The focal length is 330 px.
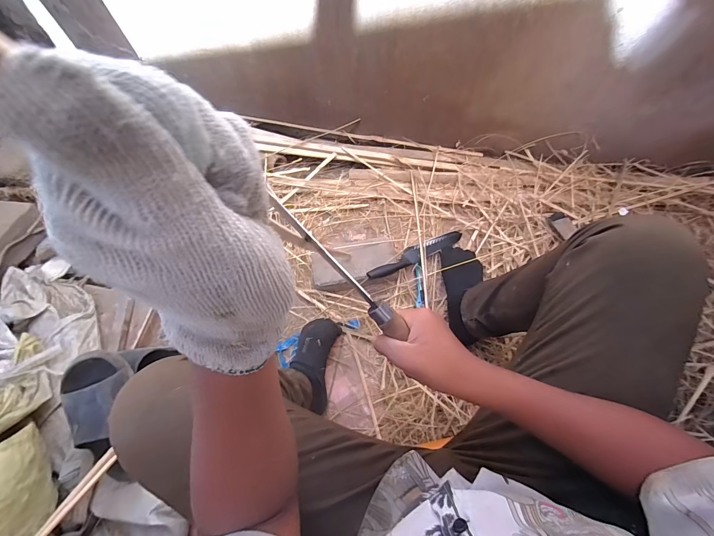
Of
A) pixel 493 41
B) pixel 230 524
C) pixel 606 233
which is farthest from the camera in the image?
pixel 493 41

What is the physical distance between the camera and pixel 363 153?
929 mm

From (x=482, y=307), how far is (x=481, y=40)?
53.4cm

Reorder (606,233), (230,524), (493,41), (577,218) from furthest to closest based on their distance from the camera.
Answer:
(577,218)
(493,41)
(606,233)
(230,524)

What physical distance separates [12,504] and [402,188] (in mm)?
941

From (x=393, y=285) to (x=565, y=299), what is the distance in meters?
0.475

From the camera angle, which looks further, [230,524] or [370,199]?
[370,199]

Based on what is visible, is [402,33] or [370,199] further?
[370,199]

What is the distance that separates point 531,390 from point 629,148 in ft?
2.696

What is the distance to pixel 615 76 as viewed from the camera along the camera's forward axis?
671 mm

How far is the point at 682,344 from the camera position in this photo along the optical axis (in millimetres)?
336

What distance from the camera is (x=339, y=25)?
707 millimetres

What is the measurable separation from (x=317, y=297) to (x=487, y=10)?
0.681m

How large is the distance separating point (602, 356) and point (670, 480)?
12.2 centimetres

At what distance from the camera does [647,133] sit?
0.783 meters

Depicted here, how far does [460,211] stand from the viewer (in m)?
0.899

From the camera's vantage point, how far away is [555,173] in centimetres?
85.5

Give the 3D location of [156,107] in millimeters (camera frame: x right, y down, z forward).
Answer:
(-59, -47, 97)

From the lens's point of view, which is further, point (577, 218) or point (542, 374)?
point (577, 218)

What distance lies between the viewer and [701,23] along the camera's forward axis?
55.9cm

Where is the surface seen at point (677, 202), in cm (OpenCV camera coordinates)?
(80.9, -16.5, 84.0)

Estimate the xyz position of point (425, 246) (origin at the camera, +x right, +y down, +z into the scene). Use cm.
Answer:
(17.3, -5.5, 83.7)

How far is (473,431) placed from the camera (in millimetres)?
445
